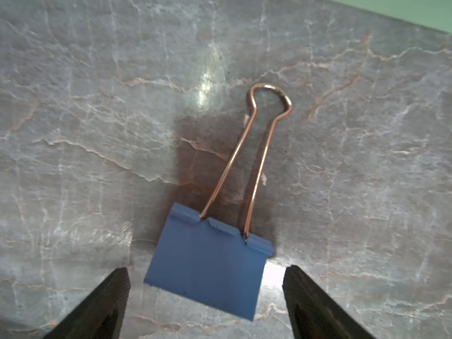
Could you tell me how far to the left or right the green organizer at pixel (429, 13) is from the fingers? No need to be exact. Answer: 10 cm to the right
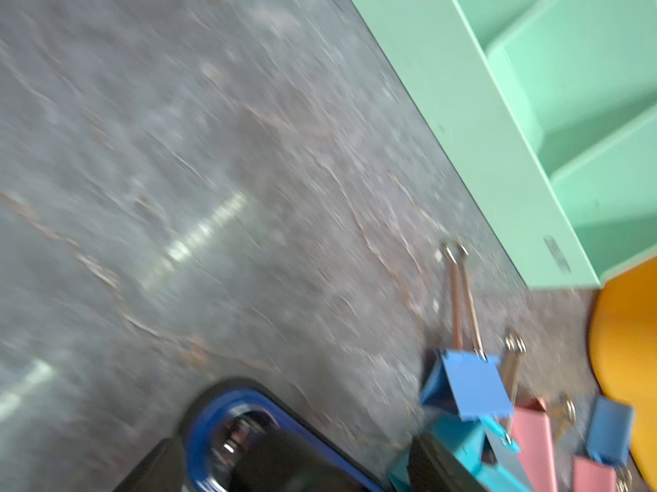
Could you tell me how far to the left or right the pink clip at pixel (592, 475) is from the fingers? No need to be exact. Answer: 24 cm to the right
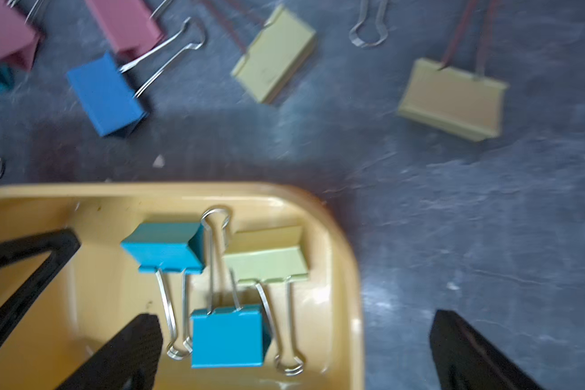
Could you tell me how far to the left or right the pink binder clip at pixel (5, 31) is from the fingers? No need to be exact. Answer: 22 cm to the left
